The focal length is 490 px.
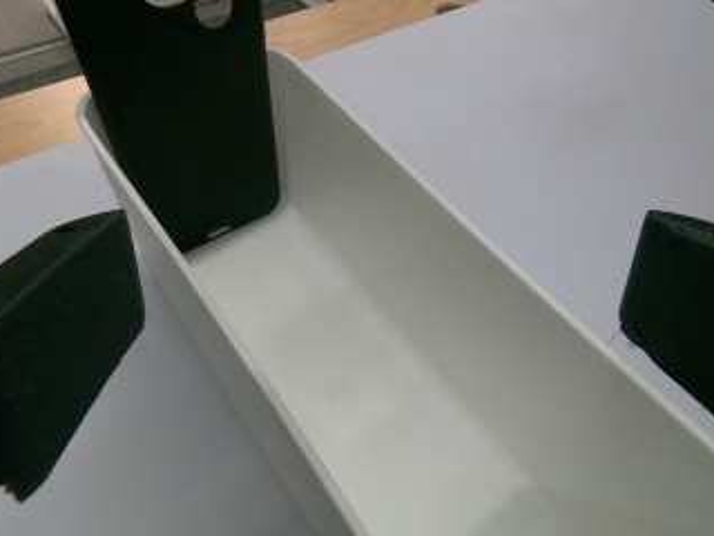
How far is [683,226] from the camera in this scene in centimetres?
7.8

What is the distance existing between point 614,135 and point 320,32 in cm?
27.5

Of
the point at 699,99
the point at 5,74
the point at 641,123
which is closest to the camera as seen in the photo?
the point at 641,123

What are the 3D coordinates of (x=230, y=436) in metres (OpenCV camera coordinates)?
(-0.055, 0.074, 0.211)

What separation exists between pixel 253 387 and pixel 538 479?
0.135 meters

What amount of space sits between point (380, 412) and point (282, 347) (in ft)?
0.186

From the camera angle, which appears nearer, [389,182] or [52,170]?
[389,182]

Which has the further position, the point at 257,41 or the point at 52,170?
the point at 52,170

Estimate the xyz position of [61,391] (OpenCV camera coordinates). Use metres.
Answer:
(-0.041, 0.017, 0.067)

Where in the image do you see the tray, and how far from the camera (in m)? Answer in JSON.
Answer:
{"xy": [536, 324], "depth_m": 0.167}

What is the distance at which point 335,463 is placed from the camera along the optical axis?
208mm

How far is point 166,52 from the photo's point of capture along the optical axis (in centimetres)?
19.6

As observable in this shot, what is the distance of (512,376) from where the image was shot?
0.191m

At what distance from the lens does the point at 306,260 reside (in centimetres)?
27.0

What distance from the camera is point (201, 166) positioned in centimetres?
23.8

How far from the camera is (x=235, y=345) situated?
0.136m

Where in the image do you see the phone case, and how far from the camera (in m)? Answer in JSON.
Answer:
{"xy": [179, 112], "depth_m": 0.215}

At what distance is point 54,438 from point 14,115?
1.235 feet

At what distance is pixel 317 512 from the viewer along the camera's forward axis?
153 millimetres
